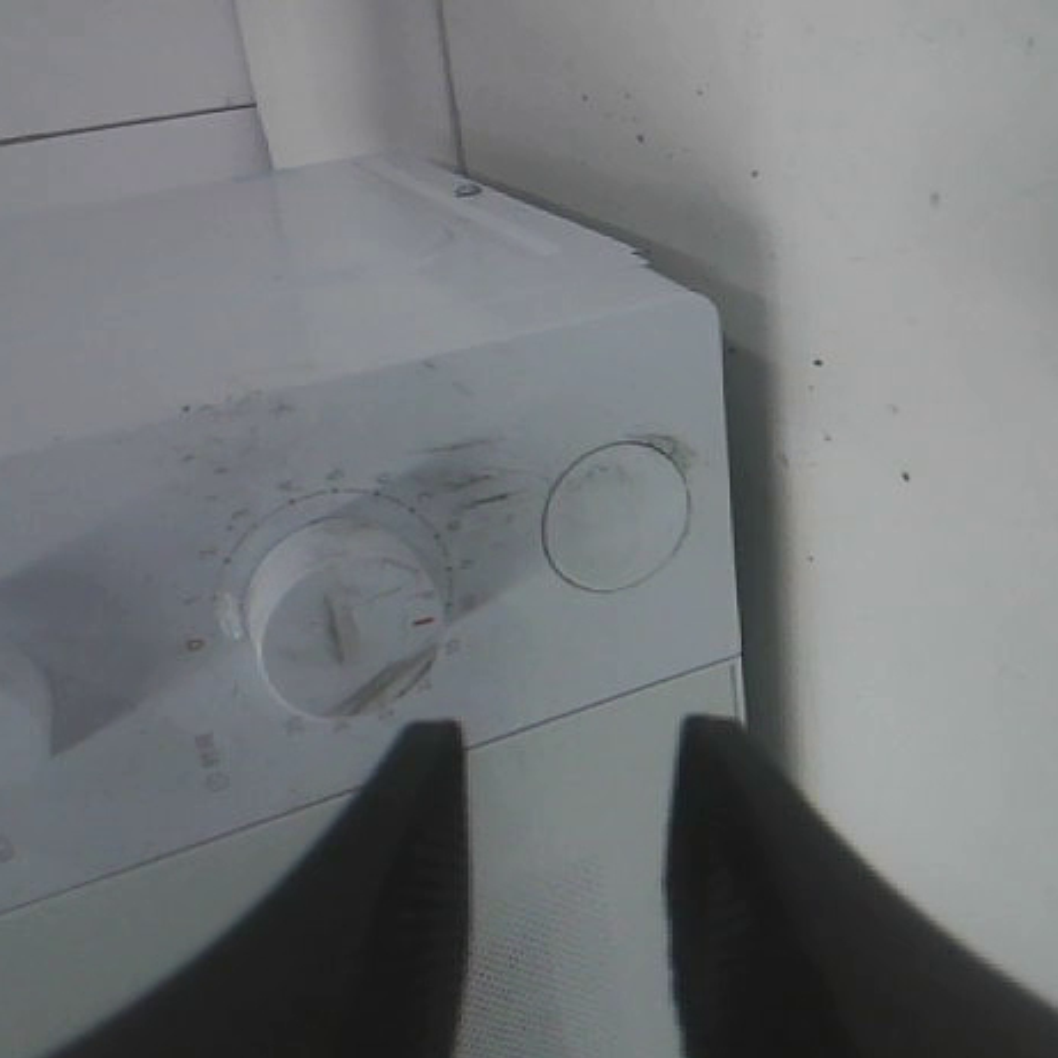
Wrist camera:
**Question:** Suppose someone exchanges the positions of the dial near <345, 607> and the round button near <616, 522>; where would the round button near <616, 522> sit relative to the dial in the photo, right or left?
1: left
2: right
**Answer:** 1

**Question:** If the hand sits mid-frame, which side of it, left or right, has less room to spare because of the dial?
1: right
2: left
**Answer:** 2

